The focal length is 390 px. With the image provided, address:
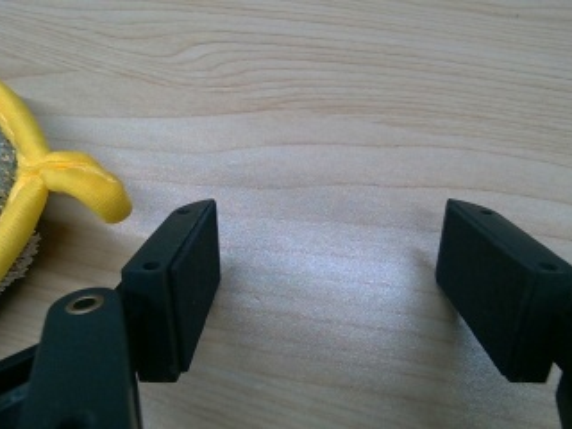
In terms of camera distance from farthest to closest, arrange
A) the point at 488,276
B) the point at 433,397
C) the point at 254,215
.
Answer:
the point at 254,215
the point at 433,397
the point at 488,276

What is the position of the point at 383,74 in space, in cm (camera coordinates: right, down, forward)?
(3.7, -5.3, 14.5)

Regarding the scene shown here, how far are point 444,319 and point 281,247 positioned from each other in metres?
0.048

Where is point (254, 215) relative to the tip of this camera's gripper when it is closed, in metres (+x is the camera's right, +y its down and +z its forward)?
(-0.022, -0.006, 0.006)

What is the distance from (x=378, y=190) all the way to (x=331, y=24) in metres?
0.081

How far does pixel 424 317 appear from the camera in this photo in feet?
0.336

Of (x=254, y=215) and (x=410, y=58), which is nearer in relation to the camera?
(x=254, y=215)

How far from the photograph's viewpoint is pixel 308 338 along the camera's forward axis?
0.101 m

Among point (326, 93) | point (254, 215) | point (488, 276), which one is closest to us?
point (488, 276)

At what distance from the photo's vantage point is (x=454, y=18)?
0.521 ft

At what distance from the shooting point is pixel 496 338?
0.071 m

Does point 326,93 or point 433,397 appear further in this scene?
point 326,93

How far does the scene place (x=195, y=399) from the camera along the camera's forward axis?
0.312ft

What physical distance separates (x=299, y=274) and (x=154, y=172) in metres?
0.058

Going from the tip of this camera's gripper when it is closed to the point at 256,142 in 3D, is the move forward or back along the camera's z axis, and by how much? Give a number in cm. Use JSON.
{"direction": "forward", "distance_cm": 1.9}

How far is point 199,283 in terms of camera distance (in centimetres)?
7.9

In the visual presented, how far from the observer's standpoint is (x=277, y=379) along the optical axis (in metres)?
0.097

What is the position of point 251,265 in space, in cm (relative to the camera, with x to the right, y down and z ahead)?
(-1.0, 1.4, 11.1)

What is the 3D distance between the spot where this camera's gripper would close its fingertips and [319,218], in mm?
7

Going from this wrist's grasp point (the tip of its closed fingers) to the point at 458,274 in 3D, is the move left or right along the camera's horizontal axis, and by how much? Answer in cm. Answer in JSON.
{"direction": "right", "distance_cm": 2.5}

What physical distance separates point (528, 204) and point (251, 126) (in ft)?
0.304

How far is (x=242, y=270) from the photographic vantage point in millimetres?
110

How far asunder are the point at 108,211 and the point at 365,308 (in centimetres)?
6.9

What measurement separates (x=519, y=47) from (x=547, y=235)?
0.083m

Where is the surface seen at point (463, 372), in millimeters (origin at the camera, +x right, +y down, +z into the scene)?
(45, 40, 96)

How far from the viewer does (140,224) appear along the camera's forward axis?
0.118m

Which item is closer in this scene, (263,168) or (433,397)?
(433,397)
